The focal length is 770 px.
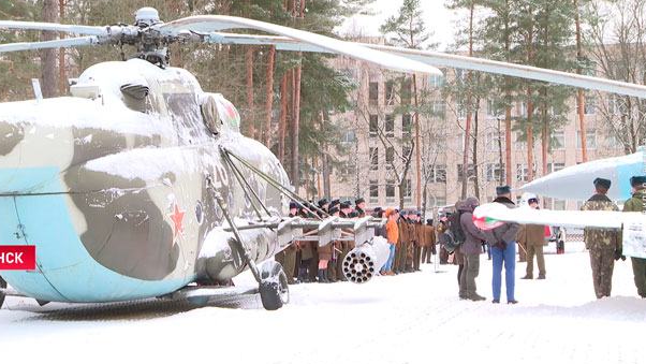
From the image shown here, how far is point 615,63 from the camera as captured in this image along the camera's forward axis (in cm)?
3648

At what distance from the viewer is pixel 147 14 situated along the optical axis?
9.82 meters

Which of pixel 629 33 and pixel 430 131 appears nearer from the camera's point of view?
pixel 629 33

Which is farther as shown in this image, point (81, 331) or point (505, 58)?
point (505, 58)

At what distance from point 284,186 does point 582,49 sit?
26.8 meters

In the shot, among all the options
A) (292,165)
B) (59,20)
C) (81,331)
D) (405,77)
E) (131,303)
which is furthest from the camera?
(405,77)

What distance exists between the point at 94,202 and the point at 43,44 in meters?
2.85

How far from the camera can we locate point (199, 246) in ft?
33.0

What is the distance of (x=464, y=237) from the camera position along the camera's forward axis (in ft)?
41.2

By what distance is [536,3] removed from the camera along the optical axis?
116ft

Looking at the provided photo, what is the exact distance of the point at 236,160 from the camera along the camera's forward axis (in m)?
11.9

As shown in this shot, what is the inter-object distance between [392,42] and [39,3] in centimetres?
2333

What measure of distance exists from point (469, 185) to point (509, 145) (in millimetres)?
26422

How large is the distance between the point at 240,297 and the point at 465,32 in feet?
111

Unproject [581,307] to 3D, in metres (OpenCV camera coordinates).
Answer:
(3.39, 1.65, 10.18)

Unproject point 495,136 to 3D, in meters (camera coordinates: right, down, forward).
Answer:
(13.99, -3.66, 62.71)

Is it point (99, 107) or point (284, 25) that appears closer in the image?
point (99, 107)

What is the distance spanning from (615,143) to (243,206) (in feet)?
154

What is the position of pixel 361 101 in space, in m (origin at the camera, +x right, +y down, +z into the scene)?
(2.77, -5.86, 56.09)

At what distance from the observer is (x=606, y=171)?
48.7 feet

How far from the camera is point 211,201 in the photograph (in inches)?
413

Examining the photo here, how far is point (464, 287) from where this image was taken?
480 inches

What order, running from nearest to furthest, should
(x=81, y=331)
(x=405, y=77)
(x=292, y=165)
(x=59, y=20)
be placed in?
(x=81, y=331) < (x=59, y=20) < (x=292, y=165) < (x=405, y=77)
